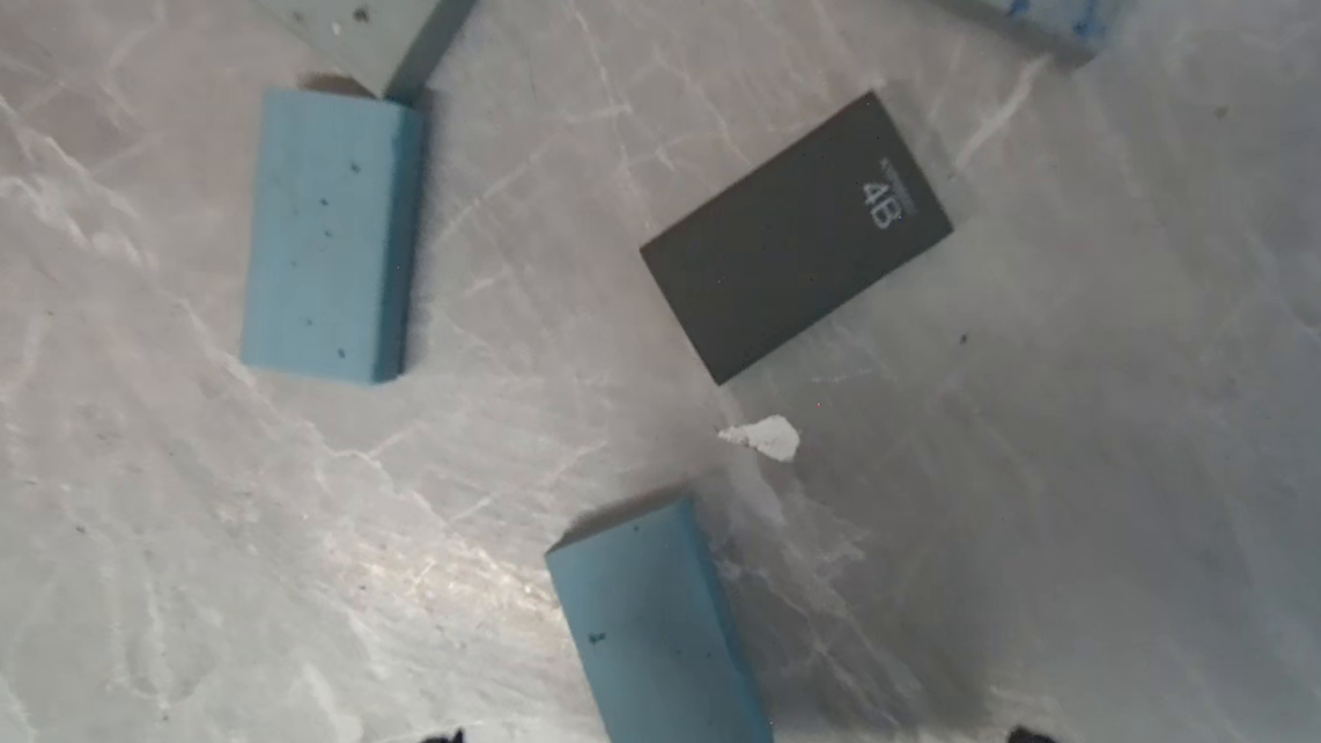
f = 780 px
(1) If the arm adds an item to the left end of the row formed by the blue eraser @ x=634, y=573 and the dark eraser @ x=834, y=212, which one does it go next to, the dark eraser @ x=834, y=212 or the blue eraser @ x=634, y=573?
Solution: The blue eraser.
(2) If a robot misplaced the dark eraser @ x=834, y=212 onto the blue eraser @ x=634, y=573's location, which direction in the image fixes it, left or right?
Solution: Right.
